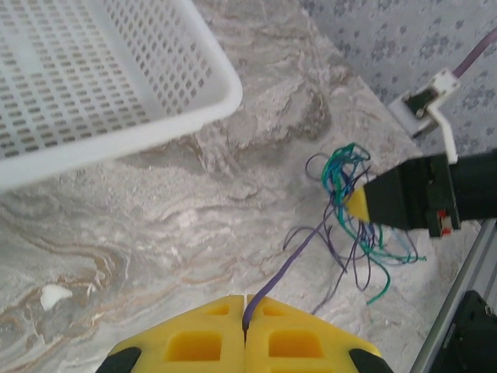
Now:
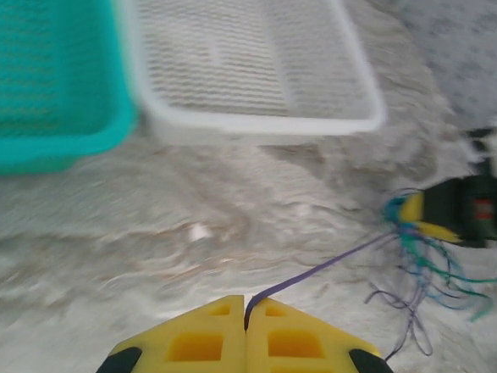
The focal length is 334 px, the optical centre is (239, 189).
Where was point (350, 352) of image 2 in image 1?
on the gripper
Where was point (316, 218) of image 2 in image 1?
[204, 222]
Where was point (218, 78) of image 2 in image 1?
[37, 89]
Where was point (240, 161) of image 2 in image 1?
[93, 186]
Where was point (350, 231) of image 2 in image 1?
[249, 222]
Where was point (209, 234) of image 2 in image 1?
[67, 293]
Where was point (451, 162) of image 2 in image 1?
[345, 108]
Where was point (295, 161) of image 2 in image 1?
[165, 163]
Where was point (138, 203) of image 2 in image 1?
out of view
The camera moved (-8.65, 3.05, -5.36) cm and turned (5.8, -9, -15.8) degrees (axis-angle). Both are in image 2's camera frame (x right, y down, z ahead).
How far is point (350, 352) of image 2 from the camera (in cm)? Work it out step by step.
In image 1: it moves with the camera, so can't triangulate
Depth ≈ 6.2 cm
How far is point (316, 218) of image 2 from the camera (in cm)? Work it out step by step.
In image 1: (204, 222)
Lens distortion: small
Corrected for the turn = (204, 222) rotated by (-5.8, 9, 15.8) degrees = (243, 252)
Disparity in x = 243 - 316 = -73 px
Pixels from centre = 243 - 239 = 4 px
Depth = (focal length * move right - pixels from centre * move ahead) / disparity = (334 * (-8.65) - 4 * (-5.36)) / (-73) = (-2889.1 - (-21.44)) / (-73) = -2867.66 / (-73) = 39.3 cm
